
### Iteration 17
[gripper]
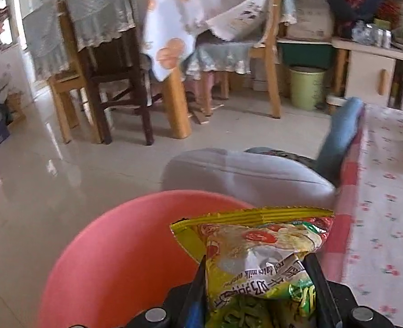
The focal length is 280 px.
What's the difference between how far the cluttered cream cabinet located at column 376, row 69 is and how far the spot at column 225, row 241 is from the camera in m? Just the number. 1.052
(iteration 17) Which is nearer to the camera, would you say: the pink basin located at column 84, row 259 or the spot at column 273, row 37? pink basin located at column 84, row 259
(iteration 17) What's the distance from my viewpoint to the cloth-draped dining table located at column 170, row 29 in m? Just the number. 1.146

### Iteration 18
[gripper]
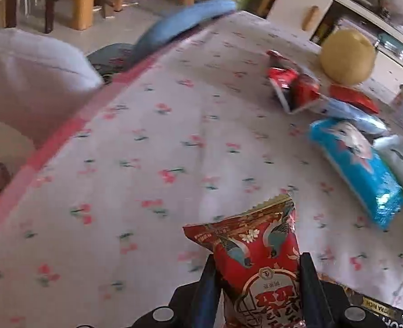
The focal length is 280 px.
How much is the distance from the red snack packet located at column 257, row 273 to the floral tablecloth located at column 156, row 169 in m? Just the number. 0.112
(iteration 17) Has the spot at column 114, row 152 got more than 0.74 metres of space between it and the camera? yep
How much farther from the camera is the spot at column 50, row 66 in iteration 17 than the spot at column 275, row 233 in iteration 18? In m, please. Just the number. 1.231
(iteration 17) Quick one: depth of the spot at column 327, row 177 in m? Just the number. 0.385
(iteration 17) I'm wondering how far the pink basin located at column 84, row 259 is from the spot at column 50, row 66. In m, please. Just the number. 1.498
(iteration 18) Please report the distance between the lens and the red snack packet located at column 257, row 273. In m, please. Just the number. 0.099
